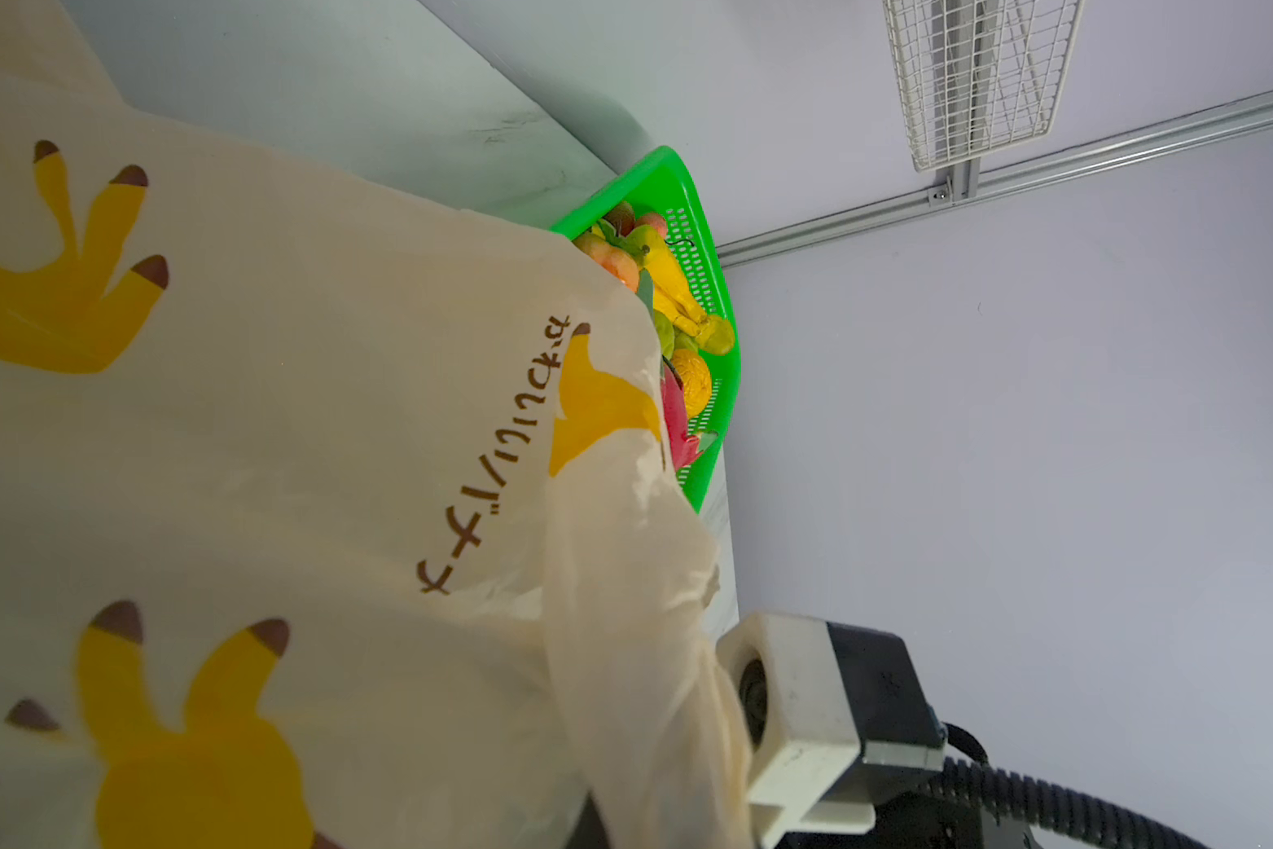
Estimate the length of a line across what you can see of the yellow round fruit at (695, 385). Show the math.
True size ≈ 6.2 cm
Edges: (685, 348), (703, 409)
Size in pixels = √((703 - 685)² + (409 - 348)²) = 64 px
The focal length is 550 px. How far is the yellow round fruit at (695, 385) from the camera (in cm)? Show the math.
Distance from the camera = focal length × true size / size in pixels = 550 × 6.2 / 64 = 53.3 cm
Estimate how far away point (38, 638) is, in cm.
15.5
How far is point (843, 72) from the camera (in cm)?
56.4
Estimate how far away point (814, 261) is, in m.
0.899
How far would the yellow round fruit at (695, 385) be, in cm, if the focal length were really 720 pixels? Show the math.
Distance from the camera = focal length × true size / size in pixels = 720 × 6.2 / 64 = 69.8 cm
